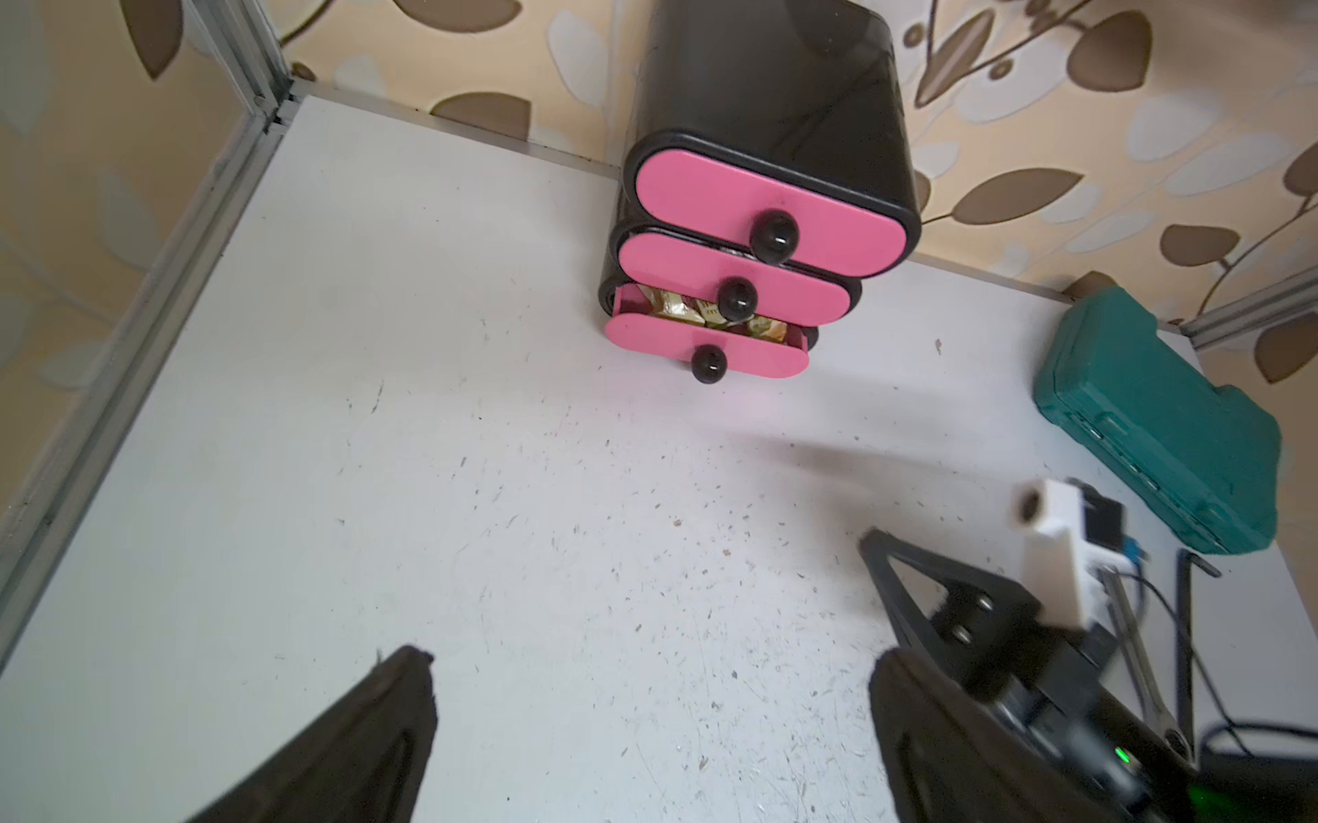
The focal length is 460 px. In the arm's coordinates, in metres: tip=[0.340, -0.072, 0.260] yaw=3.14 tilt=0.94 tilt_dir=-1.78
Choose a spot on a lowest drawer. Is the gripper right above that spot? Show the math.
Lowest drawer: pixel (705, 348)
Where the gripper would land: (559, 649)
Gap right in the image ≈ 0.097 m
Gap up in the image ≈ 0.211 m
Image right, in the arm's axes = (cos(yaw), sin(yaw)) = (cos(3.14), sin(3.14)) = (-1.000, 0.002)
Image up, in the arm's axes = (-sin(yaw), cos(yaw)) = (-0.002, -1.000)
Move = gap right × image right + gap up × image up = 0.097 × (-1.000, 0.002) + 0.211 × (-0.002, -1.000) = (-0.097, -0.211) m
Target = tip + move = (0.340, -0.072) + (-0.097, -0.211) = (0.243, -0.283) m
Length of the move = √((-0.097)² + (-0.211)²) = 0.232 m
Lined up (within 0.02 m)? 0.232 ≥ 0.02, so no
